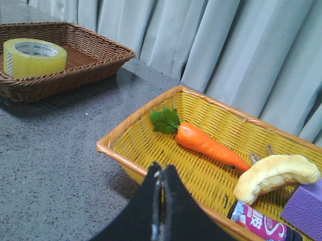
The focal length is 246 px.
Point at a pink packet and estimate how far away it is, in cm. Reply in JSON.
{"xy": [256, 221], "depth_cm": 28.5}
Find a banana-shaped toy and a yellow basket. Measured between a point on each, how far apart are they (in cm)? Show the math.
Banana-shaped toy: at (274, 175), depth ≈ 35.8 cm
Yellow basket: at (150, 107), depth ≈ 41.2 cm
Offset across the image ≈ 20.7 cm
Depth offset = 41.2 − 35.8 = 5.4 cm
Total distance = √(offset across the image² + depth offset²) = √(20.7² + 5.4²) = 21.4 cm
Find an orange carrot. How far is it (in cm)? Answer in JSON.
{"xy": [209, 145], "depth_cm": 41.5}
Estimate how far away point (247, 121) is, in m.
0.48
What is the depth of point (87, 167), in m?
0.35
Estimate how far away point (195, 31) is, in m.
0.66
